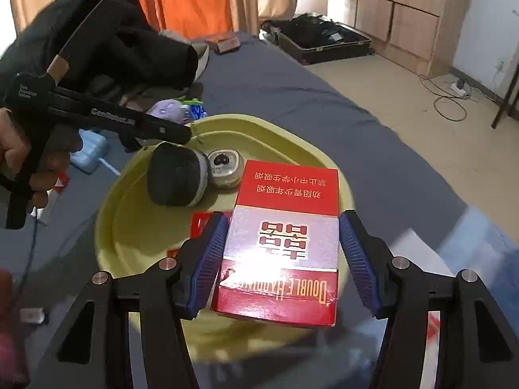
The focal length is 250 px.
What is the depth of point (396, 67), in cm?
173.0
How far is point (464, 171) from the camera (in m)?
1.04
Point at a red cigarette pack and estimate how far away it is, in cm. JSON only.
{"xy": [279, 269], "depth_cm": 9.5}
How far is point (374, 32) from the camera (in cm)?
181.3
